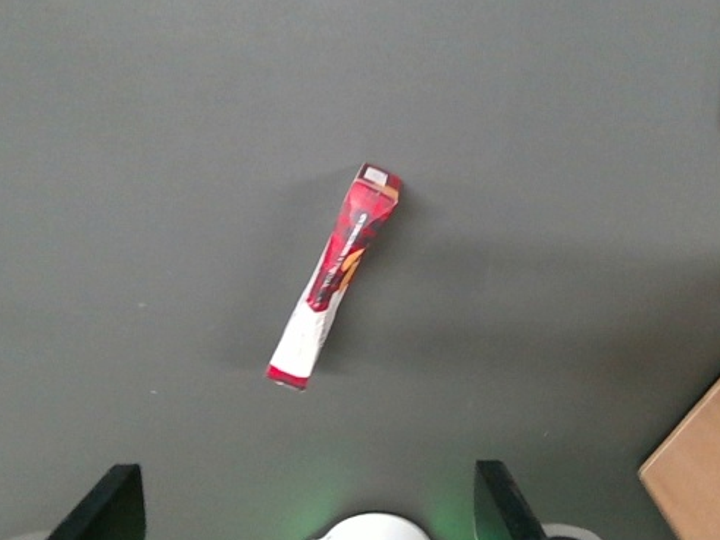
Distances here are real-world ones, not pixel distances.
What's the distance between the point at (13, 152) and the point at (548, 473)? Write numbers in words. Seven hundred one millimetres
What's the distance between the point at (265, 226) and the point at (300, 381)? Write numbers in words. One hundred sixty-five millimetres
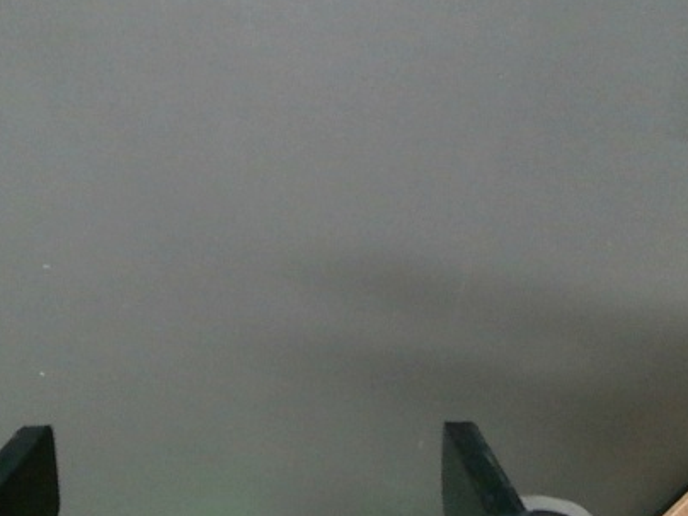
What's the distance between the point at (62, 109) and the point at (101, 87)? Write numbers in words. Forty-two millimetres
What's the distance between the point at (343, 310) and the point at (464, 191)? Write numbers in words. One hundred fifty-one millimetres
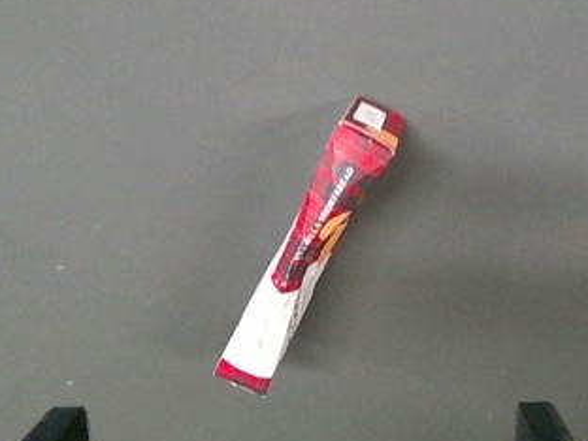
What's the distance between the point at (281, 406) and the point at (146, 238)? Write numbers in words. One hundred ninety millimetres
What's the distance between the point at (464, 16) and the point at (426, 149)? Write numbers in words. One hundred six millimetres
